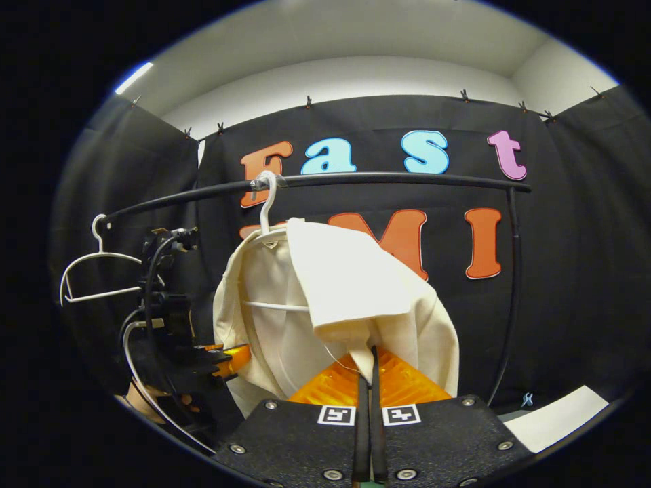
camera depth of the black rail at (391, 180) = 29.0 cm
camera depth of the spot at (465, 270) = 70.4 cm
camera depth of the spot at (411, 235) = 77.9 cm
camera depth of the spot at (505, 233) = 65.1 cm
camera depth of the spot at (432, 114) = 76.9 cm
